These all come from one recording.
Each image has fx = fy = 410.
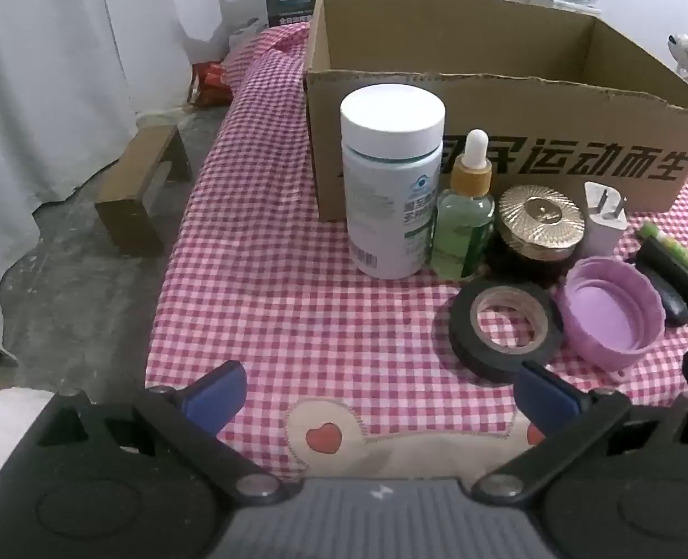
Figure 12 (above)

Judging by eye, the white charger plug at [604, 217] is 220 mm from the camera.
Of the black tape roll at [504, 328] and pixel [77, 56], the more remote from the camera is pixel [77, 56].
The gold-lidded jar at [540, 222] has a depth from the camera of 225 mm.
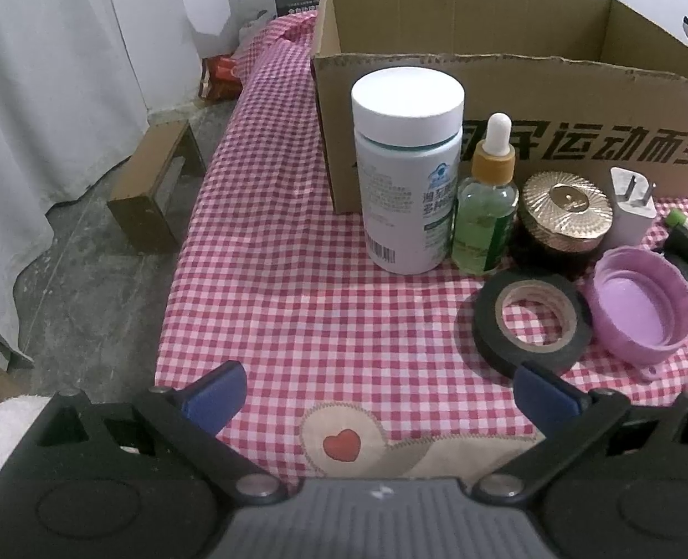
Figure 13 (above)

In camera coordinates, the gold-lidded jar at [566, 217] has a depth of 203 mm.
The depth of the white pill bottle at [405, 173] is 183 mm.
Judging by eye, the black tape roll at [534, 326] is 208 mm from the camera.
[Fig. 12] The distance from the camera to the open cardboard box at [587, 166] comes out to 252 mm.
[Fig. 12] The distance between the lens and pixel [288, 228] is 288 mm.
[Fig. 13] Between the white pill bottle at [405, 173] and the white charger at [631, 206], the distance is 141 mm.
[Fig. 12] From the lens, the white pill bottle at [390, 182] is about 198 mm away.
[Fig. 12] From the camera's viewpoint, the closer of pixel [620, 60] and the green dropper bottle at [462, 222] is the green dropper bottle at [462, 222].
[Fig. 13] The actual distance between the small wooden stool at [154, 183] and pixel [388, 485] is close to 909 mm.
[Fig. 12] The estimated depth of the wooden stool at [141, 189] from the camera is 821 mm.
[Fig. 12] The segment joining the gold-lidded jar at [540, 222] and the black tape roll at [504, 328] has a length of 66 mm.
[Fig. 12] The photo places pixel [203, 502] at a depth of 55 mm.
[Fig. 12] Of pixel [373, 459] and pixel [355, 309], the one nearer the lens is pixel [373, 459].
